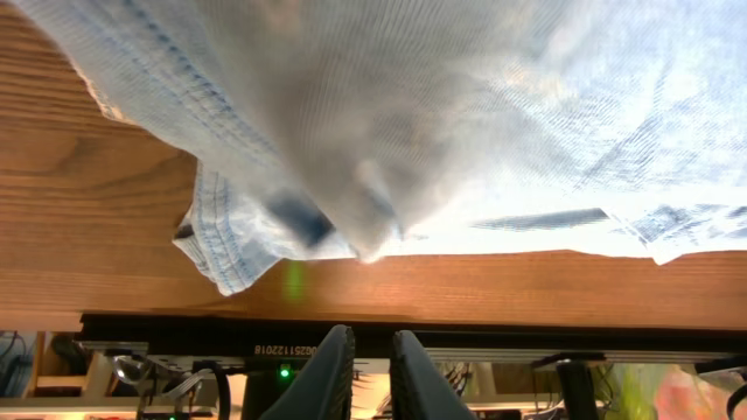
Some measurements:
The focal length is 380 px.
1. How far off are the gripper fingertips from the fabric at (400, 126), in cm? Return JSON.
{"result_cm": 5.4}
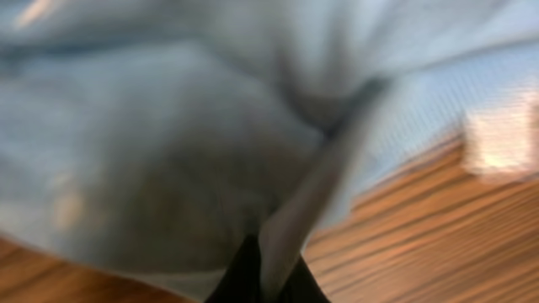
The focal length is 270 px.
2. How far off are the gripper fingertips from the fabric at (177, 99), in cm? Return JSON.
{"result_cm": 6.1}
